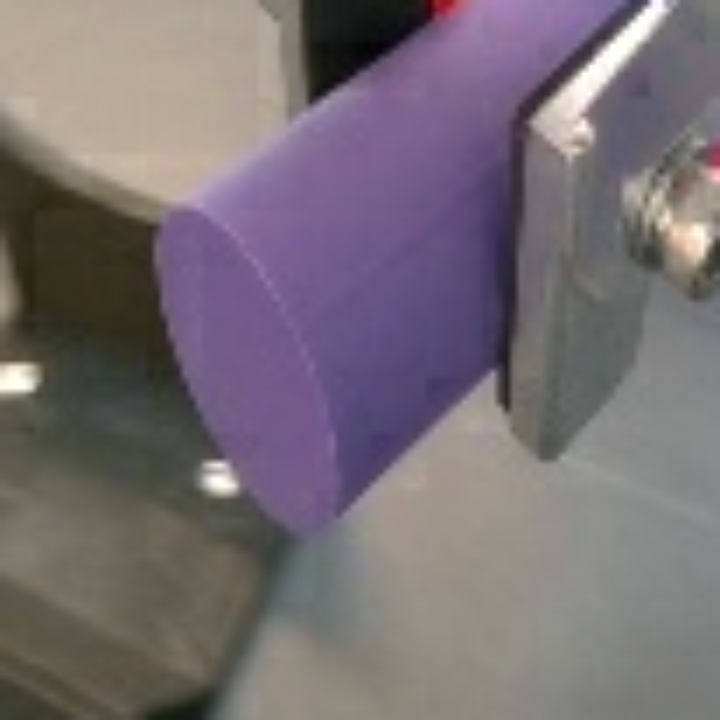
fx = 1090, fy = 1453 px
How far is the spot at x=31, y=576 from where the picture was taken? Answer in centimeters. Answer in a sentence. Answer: The distance from the camera to the spot at x=31, y=576 is 31.3 cm.
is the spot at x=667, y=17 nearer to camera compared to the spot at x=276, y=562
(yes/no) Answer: Yes
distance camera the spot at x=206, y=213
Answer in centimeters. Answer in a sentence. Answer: The camera sees the spot at x=206, y=213 at a depth of 12.1 cm.
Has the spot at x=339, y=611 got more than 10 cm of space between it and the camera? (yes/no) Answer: Yes
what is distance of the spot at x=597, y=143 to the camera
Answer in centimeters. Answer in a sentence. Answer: Measured from the camera, the spot at x=597, y=143 is 11.0 cm away.
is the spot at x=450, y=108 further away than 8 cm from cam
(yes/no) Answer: Yes
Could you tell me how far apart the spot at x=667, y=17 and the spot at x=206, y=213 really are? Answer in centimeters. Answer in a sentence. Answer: The 3D distance between the spot at x=667, y=17 and the spot at x=206, y=213 comes to 5.0 cm.
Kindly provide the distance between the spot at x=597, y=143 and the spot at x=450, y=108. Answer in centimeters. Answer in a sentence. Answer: The real-world distance between the spot at x=597, y=143 and the spot at x=450, y=108 is approximately 2.3 cm.
